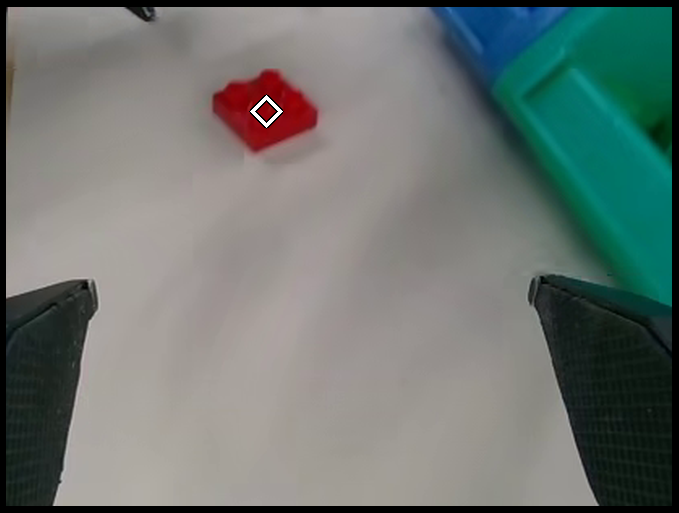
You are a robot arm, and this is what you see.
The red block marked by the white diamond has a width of 3.3 cm.
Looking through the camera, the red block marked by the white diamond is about 25.8 cm away.
